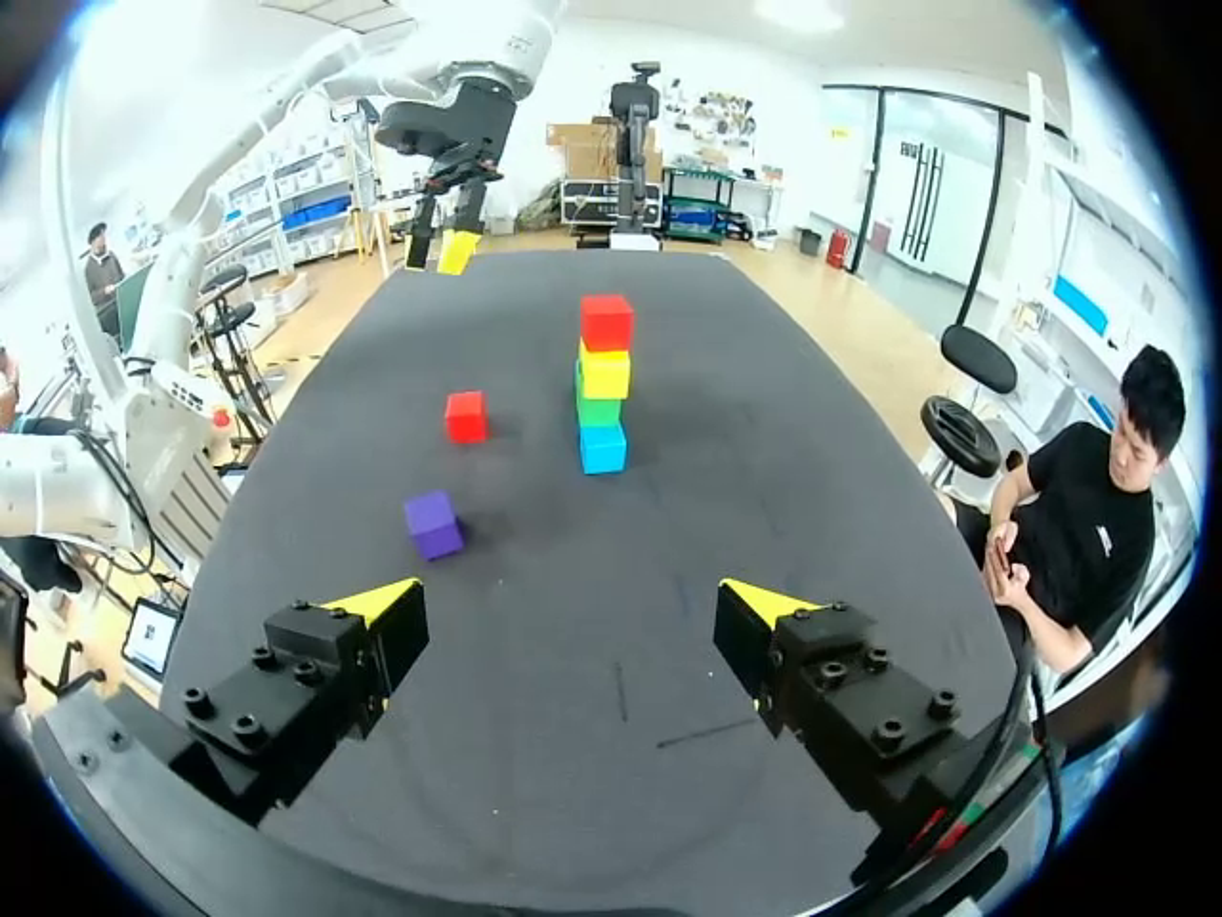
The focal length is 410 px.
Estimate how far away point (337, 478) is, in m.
0.298
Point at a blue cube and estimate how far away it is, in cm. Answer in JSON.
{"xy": [604, 444], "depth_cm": 29.4}
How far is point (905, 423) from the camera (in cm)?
160.7
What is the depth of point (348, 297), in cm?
262.7
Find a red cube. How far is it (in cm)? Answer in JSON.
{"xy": [604, 310], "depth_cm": 25.5}
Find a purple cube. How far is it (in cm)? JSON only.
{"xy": [434, 533], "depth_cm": 23.4}
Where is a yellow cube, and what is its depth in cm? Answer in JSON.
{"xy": [604, 371], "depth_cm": 26.5}
